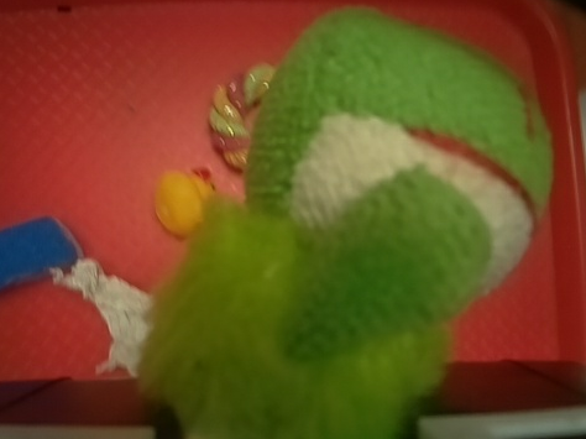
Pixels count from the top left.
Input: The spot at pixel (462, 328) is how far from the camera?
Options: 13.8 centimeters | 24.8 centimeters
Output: 24.8 centimeters
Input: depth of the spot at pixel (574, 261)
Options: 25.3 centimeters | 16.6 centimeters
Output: 25.3 centimeters
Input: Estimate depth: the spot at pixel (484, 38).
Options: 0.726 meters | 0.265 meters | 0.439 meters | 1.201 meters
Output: 0.265 meters
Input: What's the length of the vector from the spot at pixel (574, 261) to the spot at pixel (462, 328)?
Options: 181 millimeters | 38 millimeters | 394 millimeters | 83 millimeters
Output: 83 millimeters
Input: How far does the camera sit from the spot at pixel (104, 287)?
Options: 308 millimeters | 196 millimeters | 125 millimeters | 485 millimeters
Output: 196 millimeters
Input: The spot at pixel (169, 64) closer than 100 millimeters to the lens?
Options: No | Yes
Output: No
